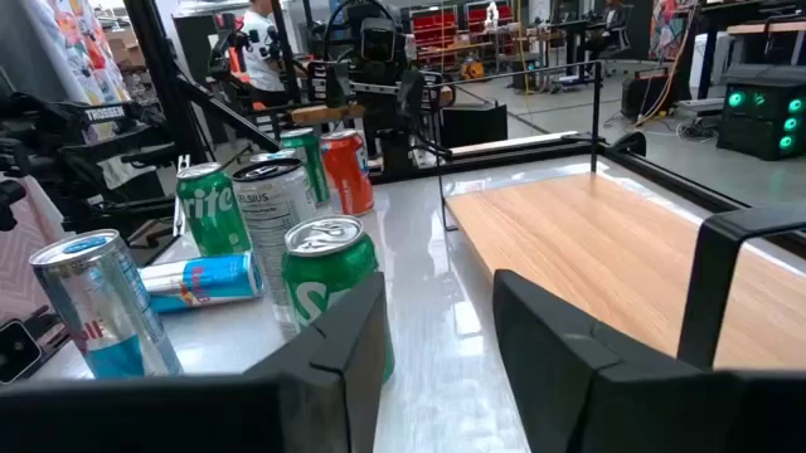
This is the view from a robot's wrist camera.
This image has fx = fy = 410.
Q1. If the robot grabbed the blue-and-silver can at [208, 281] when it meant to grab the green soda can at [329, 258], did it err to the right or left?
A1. left

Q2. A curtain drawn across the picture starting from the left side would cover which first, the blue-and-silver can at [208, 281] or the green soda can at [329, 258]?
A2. the blue-and-silver can

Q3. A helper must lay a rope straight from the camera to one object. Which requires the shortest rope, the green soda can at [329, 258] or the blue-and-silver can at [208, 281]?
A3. the green soda can

